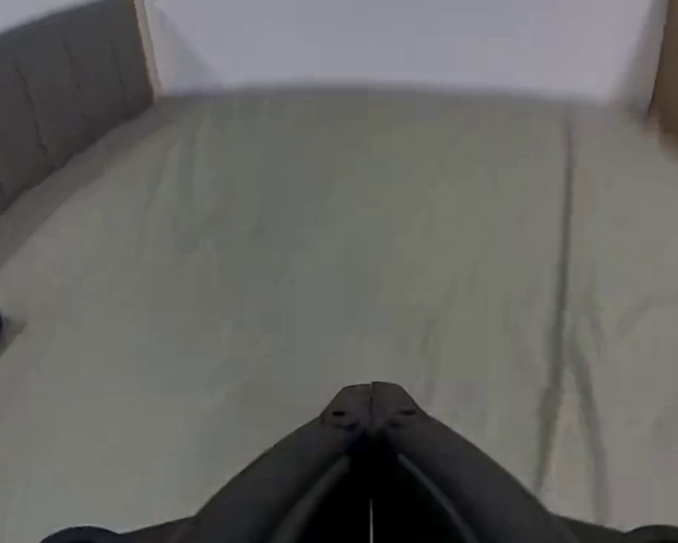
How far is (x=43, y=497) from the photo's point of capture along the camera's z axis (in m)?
0.303

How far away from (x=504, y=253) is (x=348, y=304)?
0.702 feet

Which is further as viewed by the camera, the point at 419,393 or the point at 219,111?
the point at 219,111

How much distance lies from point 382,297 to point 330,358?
10.2cm

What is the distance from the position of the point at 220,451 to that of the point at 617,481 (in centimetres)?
34.4

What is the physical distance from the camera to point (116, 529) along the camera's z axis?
291 millimetres

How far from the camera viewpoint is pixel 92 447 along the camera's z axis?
350 millimetres

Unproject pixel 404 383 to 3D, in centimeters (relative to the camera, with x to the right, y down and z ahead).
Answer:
(6.1, 10.7, 39.2)

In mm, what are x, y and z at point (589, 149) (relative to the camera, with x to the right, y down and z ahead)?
(503, -234, 719)

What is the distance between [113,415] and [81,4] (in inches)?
40.32

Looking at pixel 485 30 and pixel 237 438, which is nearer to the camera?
pixel 237 438

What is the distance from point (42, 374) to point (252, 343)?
263mm

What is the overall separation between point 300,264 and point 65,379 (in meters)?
0.321

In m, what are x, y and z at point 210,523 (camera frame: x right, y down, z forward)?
(-0.020, 0.040, 0.057)

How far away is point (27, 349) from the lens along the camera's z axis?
0.443 meters

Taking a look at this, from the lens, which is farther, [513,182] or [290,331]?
[513,182]

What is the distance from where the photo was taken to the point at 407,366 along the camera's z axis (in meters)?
0.407

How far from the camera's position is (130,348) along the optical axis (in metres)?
0.446

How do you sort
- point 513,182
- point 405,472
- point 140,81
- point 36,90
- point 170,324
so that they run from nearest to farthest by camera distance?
point 405,472 → point 170,324 → point 513,182 → point 36,90 → point 140,81

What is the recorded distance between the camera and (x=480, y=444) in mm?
334

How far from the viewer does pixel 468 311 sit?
452 mm

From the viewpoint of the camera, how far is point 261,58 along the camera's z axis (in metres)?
1.102

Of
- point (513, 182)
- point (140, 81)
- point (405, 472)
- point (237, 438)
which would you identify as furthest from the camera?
point (140, 81)
